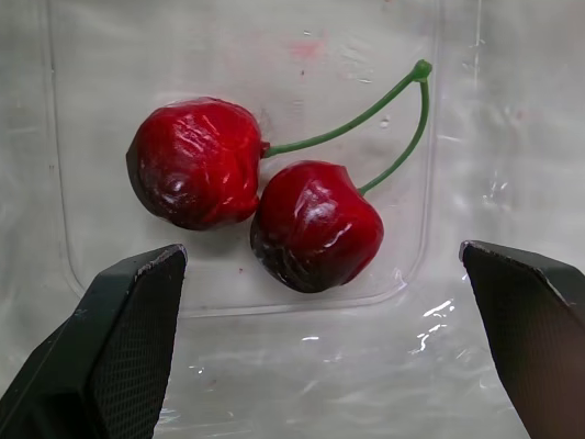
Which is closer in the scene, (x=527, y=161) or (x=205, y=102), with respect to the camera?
(x=205, y=102)

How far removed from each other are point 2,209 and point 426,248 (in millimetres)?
120

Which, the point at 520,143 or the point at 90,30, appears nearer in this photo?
the point at 90,30

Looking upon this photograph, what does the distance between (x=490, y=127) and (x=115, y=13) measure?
0.373 feet

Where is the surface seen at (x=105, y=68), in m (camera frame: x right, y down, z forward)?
(-0.049, -0.039, 0.111)

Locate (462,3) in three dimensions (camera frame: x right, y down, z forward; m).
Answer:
(0.051, -0.064, 0.127)

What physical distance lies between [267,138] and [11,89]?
6.6 cm

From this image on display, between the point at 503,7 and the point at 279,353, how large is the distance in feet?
0.411

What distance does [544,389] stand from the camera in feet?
0.227

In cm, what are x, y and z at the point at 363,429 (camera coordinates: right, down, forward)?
(2.3, 6.8, 13.7)

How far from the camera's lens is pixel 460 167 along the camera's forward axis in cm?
13.6

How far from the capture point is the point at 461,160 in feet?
0.444

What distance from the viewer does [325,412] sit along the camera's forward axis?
135mm

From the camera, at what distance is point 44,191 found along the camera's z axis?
11.0 cm

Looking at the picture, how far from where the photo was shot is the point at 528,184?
0.462 ft

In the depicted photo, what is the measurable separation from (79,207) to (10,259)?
2.1 centimetres

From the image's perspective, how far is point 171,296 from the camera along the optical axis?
91 mm

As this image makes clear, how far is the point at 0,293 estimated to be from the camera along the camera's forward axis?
4.26 inches

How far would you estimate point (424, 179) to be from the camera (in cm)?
13.3

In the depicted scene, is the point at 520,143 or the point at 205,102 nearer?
the point at 205,102
